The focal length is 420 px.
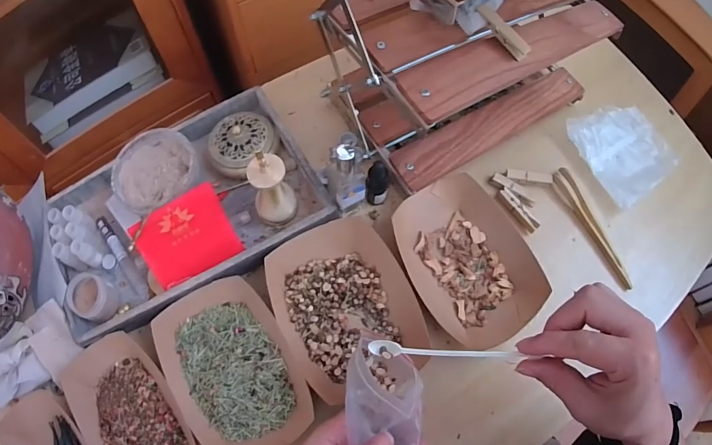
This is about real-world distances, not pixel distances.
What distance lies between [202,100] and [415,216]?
1.603 feet

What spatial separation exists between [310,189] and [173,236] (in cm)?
15.3

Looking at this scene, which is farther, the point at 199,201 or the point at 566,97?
the point at 566,97

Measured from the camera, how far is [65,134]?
1.963 ft

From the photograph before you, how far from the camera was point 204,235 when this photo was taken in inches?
15.48

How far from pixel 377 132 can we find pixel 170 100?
418mm

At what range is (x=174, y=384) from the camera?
35.4 cm

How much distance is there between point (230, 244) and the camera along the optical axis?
40.5cm

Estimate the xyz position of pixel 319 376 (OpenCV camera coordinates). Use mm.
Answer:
(-30, 141, 363)

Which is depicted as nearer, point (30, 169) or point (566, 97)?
point (566, 97)

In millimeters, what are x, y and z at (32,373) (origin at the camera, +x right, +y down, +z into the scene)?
(-357, 186, 350)

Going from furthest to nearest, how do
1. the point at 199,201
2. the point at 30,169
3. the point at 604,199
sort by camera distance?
the point at 30,169
the point at 604,199
the point at 199,201

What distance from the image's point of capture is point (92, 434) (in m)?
0.330

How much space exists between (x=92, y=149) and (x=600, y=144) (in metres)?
0.802

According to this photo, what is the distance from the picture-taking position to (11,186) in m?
0.553

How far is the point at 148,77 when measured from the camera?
2.080ft

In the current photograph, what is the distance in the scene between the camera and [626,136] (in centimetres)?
47.6

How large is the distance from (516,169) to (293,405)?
34.5 cm

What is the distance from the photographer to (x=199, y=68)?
0.615 m

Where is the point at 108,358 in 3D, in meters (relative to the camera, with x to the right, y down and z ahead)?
(-0.255, 0.151, 0.372)

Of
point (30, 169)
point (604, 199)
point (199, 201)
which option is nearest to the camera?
point (199, 201)

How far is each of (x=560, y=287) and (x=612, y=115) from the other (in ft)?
0.860

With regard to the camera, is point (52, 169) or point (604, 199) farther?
point (52, 169)
